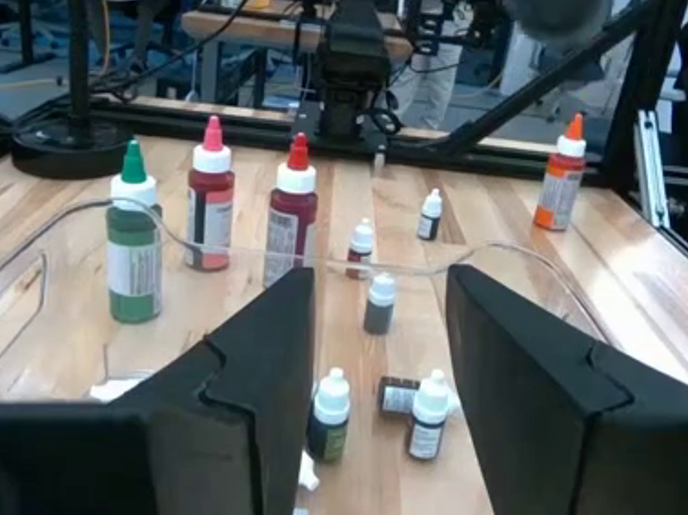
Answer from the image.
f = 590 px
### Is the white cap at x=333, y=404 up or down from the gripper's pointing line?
Down

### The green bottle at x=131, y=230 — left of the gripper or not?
Yes

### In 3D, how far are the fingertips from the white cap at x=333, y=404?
20.6 centimeters

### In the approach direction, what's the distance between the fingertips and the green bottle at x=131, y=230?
24.2 centimeters

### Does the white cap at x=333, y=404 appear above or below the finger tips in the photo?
Below

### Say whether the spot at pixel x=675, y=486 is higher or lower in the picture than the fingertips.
Lower

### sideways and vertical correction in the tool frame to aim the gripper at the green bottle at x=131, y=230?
Left 13.7 centimeters; down 9.2 centimeters

